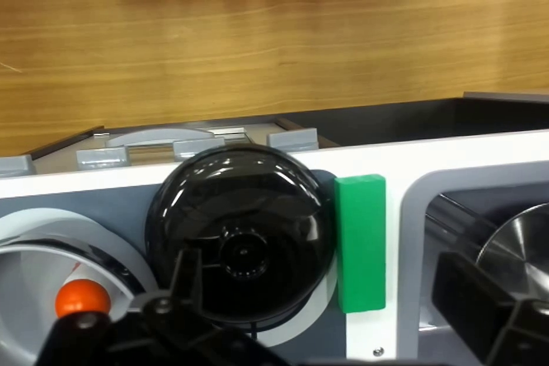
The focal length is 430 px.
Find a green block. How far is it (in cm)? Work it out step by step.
Position in the image: (362, 244)
Edge pixels: (338, 244), (386, 243)
Size in the image = sqrt((386 - 338)^2 + (244 - 243)^2) = 48 px
Actual size: about 3.0 cm
Distance = focal length * actual size / size in the image = 430 * 3.0 / 48 = 26.9 cm
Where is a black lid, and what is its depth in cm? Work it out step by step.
Position in the image: (228, 188)
Edge pixels: (166, 179), (318, 282)
Size in the image = sqrt((318 - 166)^2 + (282 - 179)^2) = 184 px
Actual size: about 11.9 cm
Distance = focal length * actual size / size in the image = 430 * 11.9 / 184 = 27.8 cm
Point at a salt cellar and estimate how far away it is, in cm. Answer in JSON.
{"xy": [83, 296], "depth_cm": 23.4}
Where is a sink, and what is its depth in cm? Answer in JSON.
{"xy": [410, 282], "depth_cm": 29.9}
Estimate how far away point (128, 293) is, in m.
0.226
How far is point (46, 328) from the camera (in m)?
0.296
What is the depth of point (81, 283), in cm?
23.8
